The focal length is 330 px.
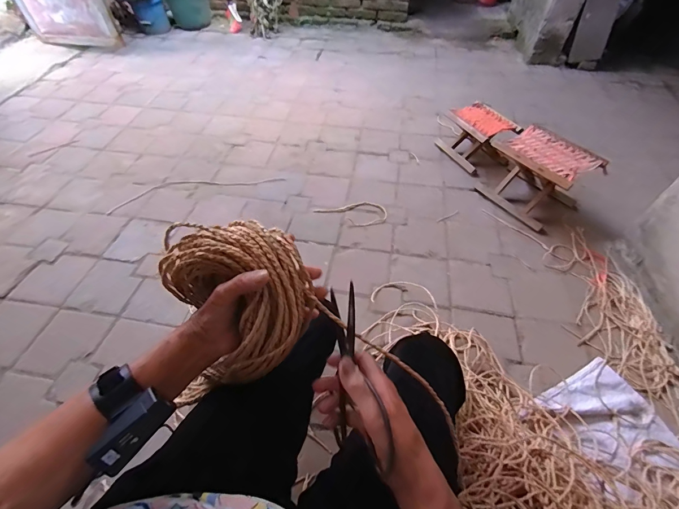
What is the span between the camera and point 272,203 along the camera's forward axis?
1381 mm

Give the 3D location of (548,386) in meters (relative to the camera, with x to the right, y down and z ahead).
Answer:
(0.611, 0.385, 0.969)

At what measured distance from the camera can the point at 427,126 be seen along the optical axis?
1.817 m

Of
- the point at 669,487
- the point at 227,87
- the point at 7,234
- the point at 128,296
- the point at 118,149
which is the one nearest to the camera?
the point at 669,487

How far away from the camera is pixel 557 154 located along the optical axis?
50.03 inches

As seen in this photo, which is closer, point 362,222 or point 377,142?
point 362,222

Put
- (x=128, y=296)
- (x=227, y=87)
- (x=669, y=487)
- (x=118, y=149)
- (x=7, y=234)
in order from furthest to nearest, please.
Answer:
(x=227, y=87), (x=118, y=149), (x=7, y=234), (x=128, y=296), (x=669, y=487)

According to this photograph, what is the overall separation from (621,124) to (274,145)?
194.4 centimetres

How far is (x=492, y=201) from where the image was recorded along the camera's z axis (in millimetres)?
1425

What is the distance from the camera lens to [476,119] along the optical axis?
1.499 meters

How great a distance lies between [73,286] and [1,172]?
90.3cm

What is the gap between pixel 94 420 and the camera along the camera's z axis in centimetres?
30.4

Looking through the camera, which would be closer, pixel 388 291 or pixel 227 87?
pixel 388 291

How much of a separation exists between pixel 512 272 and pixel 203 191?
4.175ft

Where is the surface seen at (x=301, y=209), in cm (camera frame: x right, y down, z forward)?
(-15.5, -18.5, 136.8)

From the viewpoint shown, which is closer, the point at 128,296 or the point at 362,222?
the point at 128,296

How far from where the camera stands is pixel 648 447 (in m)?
0.876

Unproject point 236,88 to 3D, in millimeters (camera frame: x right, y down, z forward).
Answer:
(-626, -1011, 2017)

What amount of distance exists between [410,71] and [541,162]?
1.418 metres

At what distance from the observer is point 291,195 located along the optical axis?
55.96 inches

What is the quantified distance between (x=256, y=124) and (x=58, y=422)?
175.7cm

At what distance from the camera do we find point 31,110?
6.575 feet

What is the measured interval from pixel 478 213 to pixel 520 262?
26.4 cm
